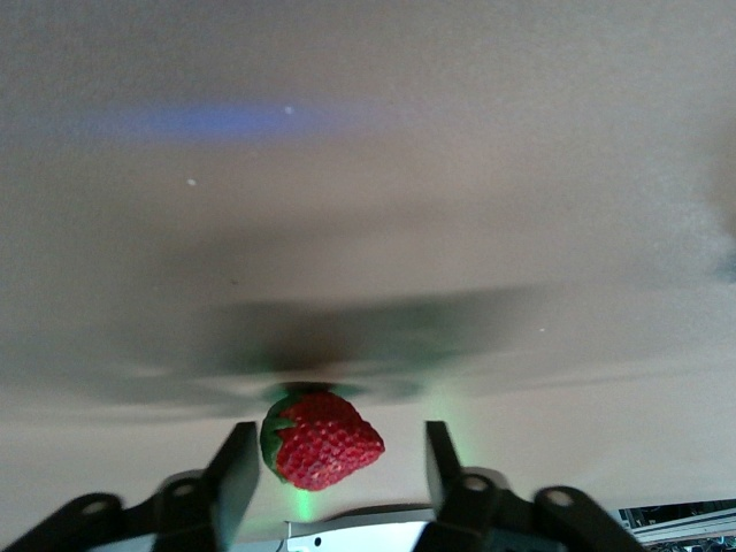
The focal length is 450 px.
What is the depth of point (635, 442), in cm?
26.5
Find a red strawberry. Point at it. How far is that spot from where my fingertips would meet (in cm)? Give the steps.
Where the fingertips would meet: pixel (341, 439), depth ≈ 16.4 cm
Red strawberry: pixel (315, 437), depth ≈ 13.6 cm
Forward = object depth - fingertip depth = 13.6 - 16.4 = -2.8 cm
Right of the fingertips ≈ -0.6 cm
Down from the fingertips ≈ -1.1 cm
Total distance = √(forward² + right² + down²) = √((-2.8)² + (-0.6)² + (-1.1)²) = 3.1 cm
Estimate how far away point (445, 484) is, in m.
0.12
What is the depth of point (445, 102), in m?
0.07
